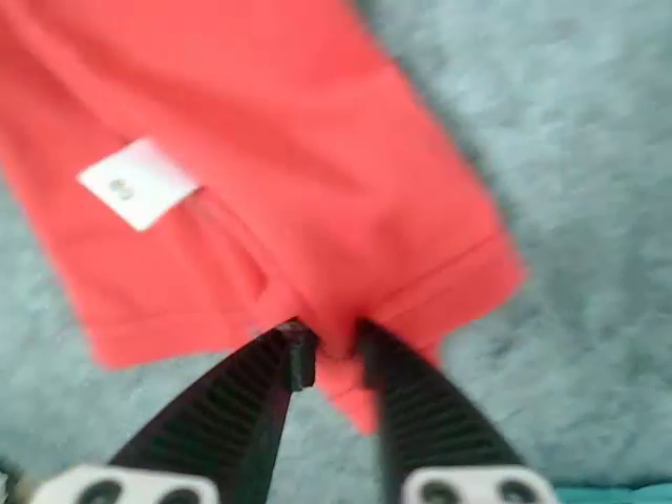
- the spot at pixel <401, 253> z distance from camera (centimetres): 14
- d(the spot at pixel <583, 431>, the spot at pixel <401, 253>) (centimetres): 11
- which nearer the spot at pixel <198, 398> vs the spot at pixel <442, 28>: spot at pixel <198, 398>
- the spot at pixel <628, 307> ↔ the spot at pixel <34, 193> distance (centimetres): 19
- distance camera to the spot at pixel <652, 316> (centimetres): 16
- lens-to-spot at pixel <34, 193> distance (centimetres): 14
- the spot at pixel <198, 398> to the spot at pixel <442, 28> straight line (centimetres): 11
